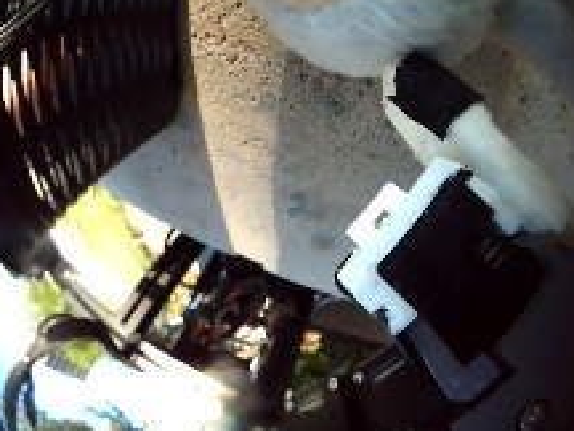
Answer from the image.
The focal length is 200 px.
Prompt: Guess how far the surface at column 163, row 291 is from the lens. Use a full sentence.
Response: The distance from the camera to the surface at column 163, row 291 comes out to 296 mm.

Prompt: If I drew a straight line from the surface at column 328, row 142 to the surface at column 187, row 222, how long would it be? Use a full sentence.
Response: The 3D distance between the surface at column 328, row 142 and the surface at column 187, row 222 comes to 204 mm.

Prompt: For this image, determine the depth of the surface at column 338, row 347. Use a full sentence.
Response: The camera sees the surface at column 338, row 347 at a depth of 1705 mm.

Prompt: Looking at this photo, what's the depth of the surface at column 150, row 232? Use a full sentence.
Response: From where the picture was taken, the surface at column 150, row 232 is about 1590 mm away.

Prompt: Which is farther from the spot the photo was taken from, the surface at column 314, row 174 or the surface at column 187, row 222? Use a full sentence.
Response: Of the surface at column 314, row 174 and the surface at column 187, row 222, the more remote from the camera is the surface at column 187, row 222.

